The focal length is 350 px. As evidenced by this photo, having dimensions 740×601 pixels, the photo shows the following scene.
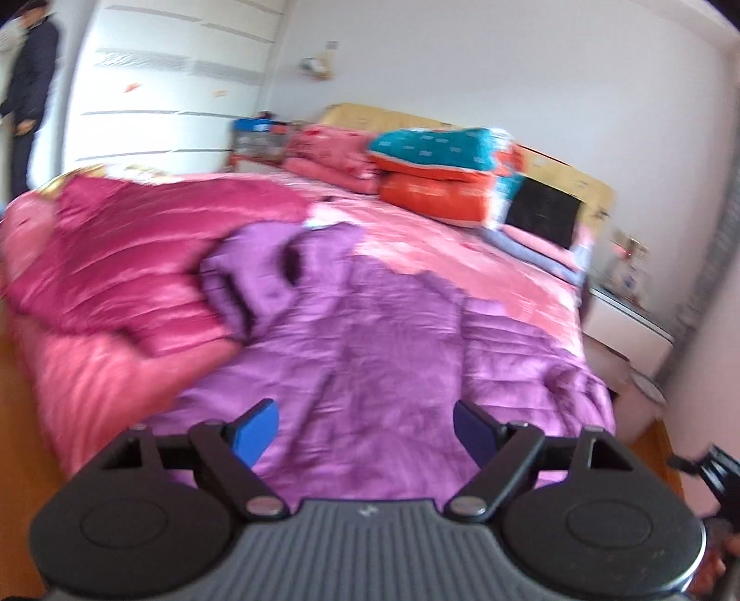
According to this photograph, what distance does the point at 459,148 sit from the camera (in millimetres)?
1231

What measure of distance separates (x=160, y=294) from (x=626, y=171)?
2090 mm

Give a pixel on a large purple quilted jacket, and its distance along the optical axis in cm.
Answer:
(383, 342), 44.4 cm

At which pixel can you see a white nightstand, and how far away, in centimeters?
(624,333), 127.1 centimeters

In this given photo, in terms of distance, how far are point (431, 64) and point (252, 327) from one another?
2185mm

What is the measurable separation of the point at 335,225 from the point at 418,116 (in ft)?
5.84

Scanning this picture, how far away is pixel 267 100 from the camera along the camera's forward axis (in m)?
2.37

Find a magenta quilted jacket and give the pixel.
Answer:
(133, 249)

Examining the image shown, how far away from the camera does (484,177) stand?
1280 millimetres

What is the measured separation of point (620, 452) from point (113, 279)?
426 mm

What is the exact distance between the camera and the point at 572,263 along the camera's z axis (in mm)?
1290

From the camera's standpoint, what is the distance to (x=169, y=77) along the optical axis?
1.59 meters

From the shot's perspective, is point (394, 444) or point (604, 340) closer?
point (394, 444)

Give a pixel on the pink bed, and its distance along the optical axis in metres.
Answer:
(106, 383), 0.263 metres

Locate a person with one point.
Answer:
(27,97)

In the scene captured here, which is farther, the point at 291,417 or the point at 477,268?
the point at 477,268

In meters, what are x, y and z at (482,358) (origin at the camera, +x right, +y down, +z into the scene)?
(0.160, 0.051, 0.464)

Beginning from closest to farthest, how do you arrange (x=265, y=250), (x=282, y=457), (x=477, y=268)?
(x=282, y=457)
(x=265, y=250)
(x=477, y=268)

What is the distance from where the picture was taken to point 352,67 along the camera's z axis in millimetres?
1965

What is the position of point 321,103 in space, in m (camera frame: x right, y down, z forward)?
(-0.349, -1.624, 2.165)

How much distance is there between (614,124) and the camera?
1.29 m

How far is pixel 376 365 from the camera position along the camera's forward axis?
0.39 meters
